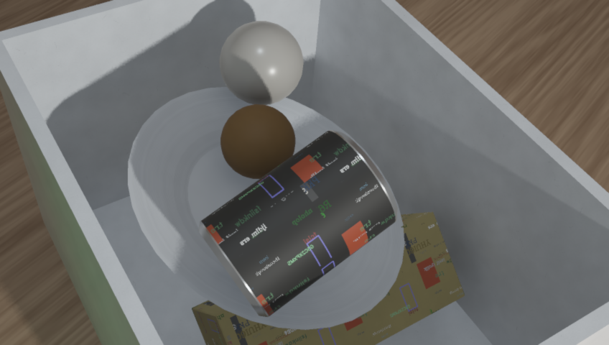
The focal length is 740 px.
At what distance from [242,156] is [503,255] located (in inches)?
8.63

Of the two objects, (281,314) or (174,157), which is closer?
(281,314)

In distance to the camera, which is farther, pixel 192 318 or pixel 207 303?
pixel 192 318

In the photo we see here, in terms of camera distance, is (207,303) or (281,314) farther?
(207,303)

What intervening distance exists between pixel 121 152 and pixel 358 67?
0.231 meters

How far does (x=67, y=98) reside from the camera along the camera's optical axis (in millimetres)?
603

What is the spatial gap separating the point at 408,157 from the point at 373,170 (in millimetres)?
206

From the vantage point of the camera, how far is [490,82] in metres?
0.878

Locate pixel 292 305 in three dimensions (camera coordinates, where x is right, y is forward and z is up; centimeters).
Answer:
(-0.8, 50.5, -9.1)

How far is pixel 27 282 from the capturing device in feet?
2.151

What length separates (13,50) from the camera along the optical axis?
21.50 inches

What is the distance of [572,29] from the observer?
959 mm

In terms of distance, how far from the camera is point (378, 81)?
0.647 m

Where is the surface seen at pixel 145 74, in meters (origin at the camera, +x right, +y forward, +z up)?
(-0.136, 0.630, 0.084)

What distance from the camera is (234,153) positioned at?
539mm

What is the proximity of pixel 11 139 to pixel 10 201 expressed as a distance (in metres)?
0.085

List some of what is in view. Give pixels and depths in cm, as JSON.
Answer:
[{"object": "can", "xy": [300, 221], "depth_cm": 43.9}, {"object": "ball", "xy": [261, 62], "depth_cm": 55.8}]

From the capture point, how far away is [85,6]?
926 millimetres
